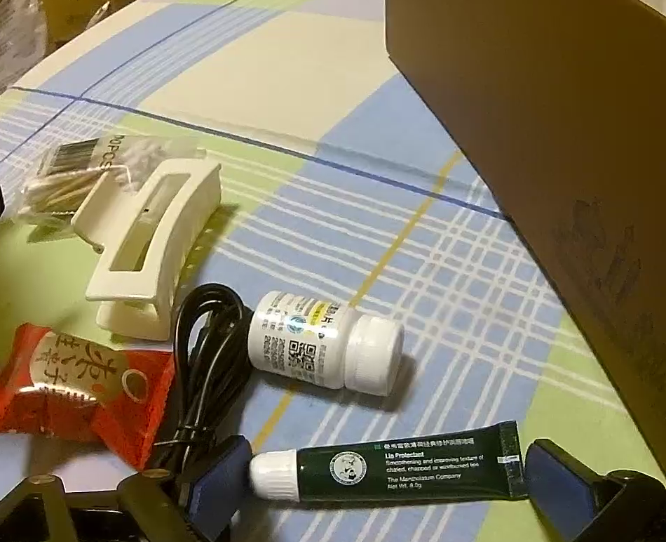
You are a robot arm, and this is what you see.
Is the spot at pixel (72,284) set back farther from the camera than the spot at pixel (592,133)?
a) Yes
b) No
a) Yes
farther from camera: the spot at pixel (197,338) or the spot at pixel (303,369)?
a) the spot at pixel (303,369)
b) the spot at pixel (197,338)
b) the spot at pixel (197,338)
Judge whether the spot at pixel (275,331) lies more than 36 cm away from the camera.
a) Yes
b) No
b) No
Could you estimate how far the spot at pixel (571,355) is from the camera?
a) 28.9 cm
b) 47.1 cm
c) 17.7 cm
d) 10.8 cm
c) 17.7 cm
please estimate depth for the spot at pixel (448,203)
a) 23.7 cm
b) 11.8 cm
a) 23.7 cm
